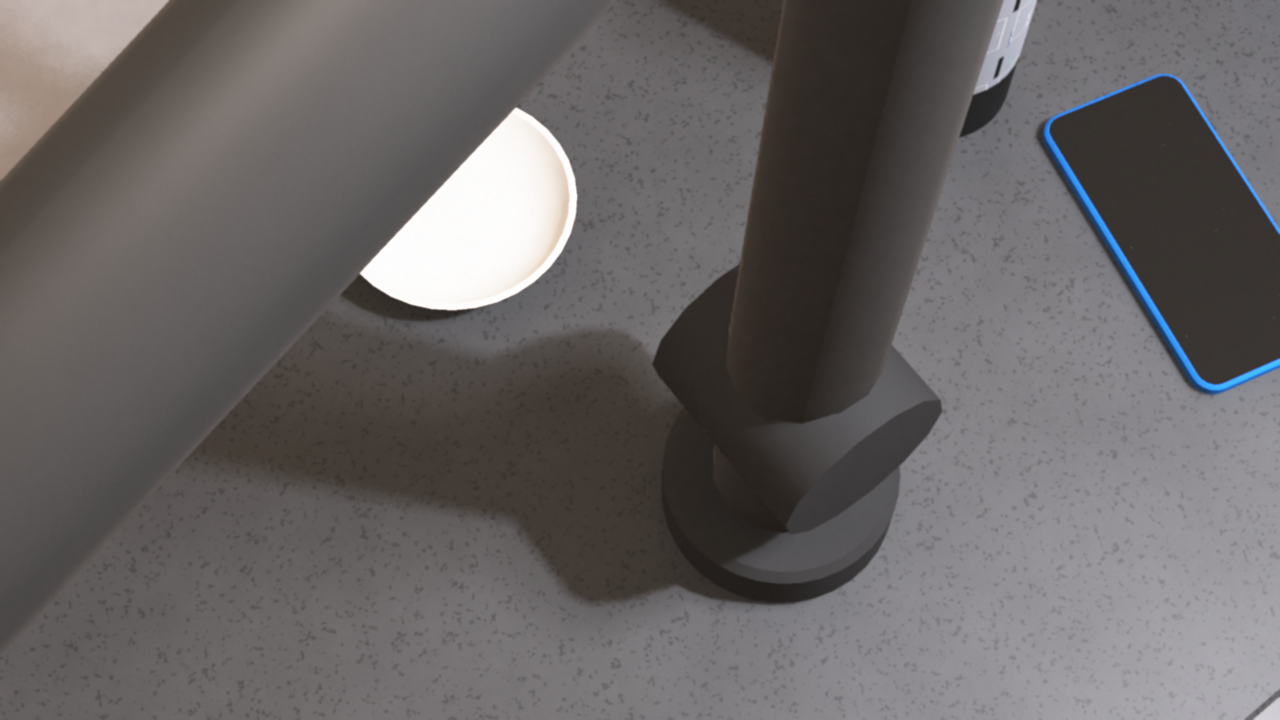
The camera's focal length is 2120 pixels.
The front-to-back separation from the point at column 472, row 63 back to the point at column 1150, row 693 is 54 centimeters.
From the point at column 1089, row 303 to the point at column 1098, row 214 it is 4 centimeters.
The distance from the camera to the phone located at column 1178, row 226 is 101 centimeters.
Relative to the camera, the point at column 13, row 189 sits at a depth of 39 centimeters.
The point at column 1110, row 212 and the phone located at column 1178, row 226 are 3 centimeters apart.
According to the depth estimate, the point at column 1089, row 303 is 100 centimeters from the camera.
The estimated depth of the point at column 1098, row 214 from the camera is 101 centimeters.
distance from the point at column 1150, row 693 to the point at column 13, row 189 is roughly 66 centimeters
